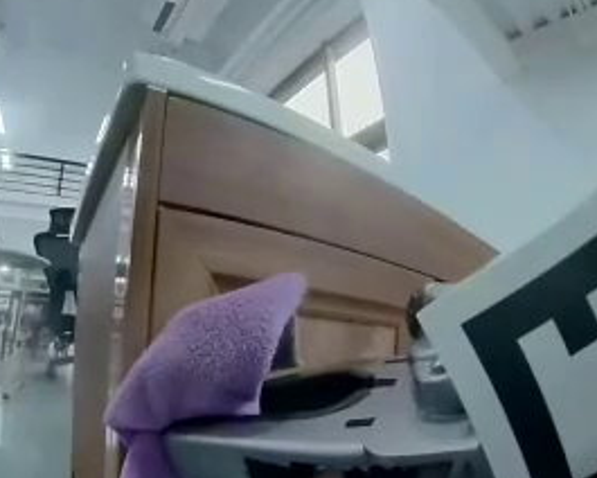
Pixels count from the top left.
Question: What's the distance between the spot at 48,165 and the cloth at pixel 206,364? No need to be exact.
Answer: Approximately 6.15 meters

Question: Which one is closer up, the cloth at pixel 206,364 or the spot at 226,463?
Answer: The spot at 226,463

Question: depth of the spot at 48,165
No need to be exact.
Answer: Approximately 4.68 meters

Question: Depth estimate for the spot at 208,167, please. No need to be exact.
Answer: Approximately 0.20 meters

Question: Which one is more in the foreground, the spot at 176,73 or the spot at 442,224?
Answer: The spot at 176,73

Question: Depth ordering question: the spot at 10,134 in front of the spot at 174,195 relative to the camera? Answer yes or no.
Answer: No

